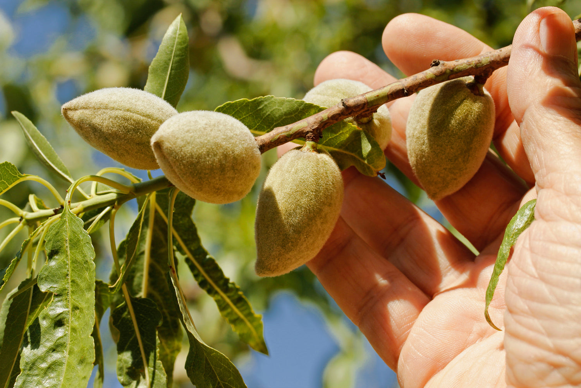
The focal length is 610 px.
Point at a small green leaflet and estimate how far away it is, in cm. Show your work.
Pixel: (332, 138)
Opposite edges: (226, 102), (384, 159)
Span in pixels = sqrt((384 - 226)^2 + (159 - 102)^2) = 168 px
Actual span: about 5.0 cm
Depth = focal length * actual span / span in pixels = 610 * 5.0 / 168 = 18.2 cm
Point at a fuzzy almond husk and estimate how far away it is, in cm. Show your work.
Pixel: (296, 210)
Opposite edges: (270, 275), (319, 149)
Span in pixels = sqrt((319 - 270)^2 + (275 - 149)^2) = 135 px
Actual span: about 3.7 cm
Depth = focal length * actual span / span in pixels = 610 * 3.7 / 135 = 16.7 cm
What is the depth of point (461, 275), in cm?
21.4
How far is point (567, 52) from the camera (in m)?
0.168
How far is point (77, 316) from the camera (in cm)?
15.8
